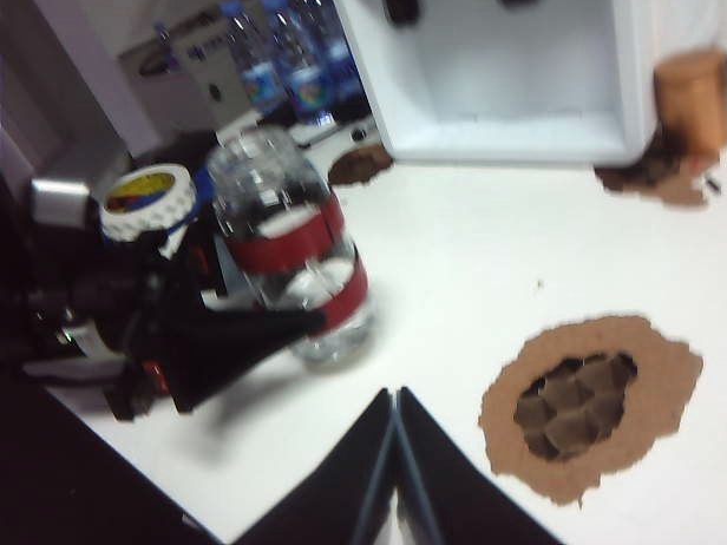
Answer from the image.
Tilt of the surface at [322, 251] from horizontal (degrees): 86
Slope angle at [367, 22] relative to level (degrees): 88
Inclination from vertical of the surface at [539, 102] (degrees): 6
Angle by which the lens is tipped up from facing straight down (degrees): 57
